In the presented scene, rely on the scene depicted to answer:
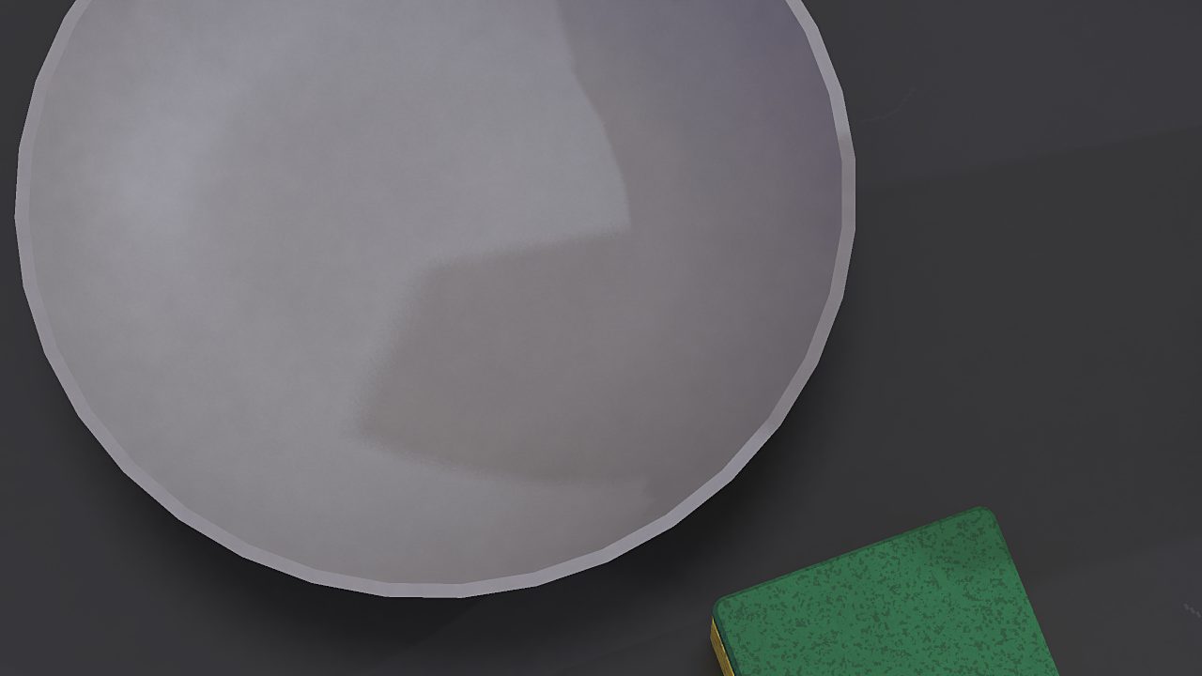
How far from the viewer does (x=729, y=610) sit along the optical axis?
85.2 cm

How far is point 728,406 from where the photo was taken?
871mm

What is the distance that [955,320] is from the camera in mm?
900

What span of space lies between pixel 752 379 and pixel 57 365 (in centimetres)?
15.0

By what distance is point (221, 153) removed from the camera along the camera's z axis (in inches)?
35.67

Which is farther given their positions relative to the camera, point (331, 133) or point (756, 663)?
point (331, 133)

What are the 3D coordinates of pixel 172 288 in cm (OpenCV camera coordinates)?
(-9.5, -1.1, 89.3)

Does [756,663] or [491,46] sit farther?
[491,46]

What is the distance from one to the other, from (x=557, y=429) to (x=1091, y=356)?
12.1cm

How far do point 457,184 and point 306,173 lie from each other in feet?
0.113

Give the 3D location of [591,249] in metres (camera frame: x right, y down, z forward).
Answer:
(-0.002, -0.020, 0.901)

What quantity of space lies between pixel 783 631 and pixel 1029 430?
82mm

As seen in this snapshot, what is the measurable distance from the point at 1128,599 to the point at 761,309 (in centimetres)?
10.3

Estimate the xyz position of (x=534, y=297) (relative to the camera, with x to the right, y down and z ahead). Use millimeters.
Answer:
(-15, -9, 898)

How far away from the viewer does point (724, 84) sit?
899mm

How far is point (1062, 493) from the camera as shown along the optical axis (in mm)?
889

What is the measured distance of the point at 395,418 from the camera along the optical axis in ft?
2.920

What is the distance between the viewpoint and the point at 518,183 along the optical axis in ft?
2.973

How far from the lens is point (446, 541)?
0.866 meters

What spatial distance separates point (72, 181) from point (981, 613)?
0.722 feet
